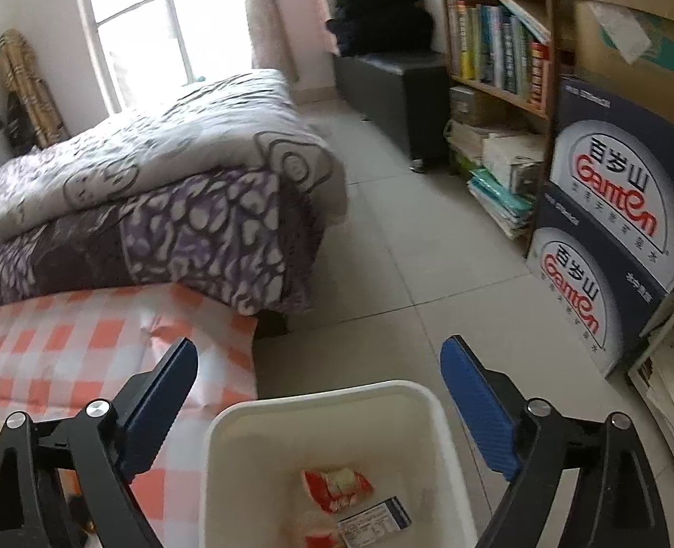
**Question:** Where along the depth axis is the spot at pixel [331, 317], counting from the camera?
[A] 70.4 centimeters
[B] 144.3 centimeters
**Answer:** [A] 70.4 centimeters

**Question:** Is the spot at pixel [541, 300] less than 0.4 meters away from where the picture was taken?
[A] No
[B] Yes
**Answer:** [A] No

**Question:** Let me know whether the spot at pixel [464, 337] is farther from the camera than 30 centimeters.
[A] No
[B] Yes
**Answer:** [B] Yes

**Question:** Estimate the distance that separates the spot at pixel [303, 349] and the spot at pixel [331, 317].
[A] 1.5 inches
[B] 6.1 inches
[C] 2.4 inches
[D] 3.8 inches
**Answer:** [D] 3.8 inches

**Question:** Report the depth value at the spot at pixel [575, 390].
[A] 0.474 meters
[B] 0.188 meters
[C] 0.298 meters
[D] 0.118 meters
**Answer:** [A] 0.474 meters

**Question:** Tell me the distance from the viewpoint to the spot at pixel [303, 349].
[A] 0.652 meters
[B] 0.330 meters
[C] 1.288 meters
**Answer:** [A] 0.652 meters

